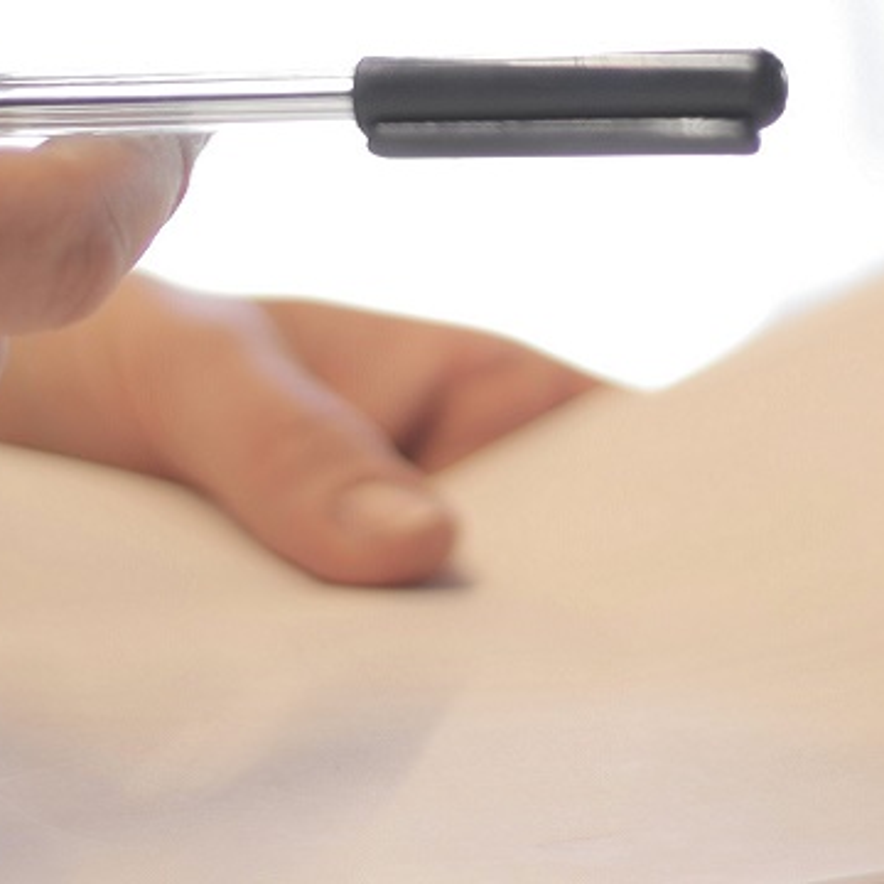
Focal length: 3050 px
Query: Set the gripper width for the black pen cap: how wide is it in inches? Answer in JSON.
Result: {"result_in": 0.5}
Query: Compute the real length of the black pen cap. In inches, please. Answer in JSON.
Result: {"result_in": 2.2}
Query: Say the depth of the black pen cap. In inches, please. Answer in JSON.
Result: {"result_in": 15.7}
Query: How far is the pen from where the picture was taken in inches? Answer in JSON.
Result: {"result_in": 16.0}
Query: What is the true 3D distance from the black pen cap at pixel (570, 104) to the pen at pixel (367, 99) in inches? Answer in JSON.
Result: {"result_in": 1.1}
